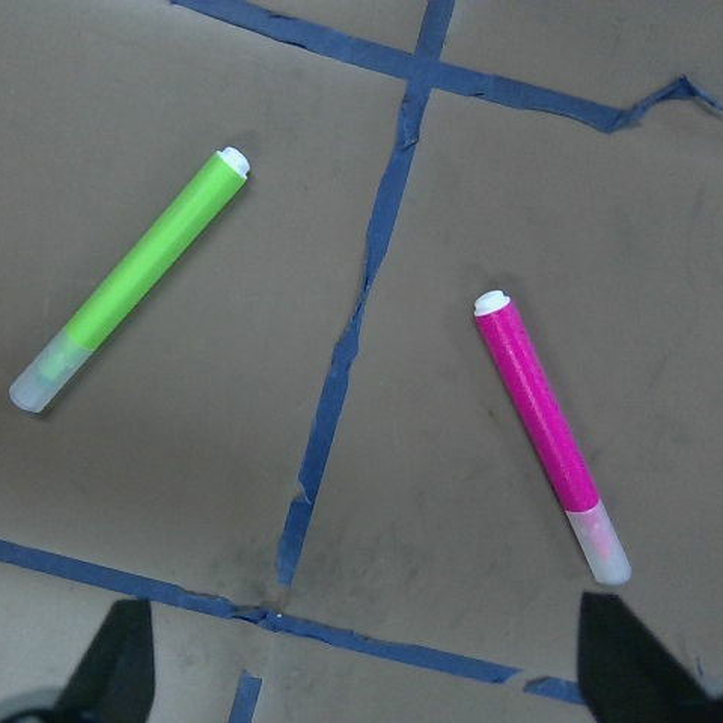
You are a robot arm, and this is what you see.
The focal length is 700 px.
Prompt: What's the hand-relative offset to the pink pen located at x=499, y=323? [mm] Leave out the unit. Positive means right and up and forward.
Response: [+62, +63, +120]

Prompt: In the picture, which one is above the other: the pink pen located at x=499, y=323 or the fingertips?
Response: the pink pen located at x=499, y=323

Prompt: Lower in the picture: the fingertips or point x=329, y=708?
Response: point x=329, y=708

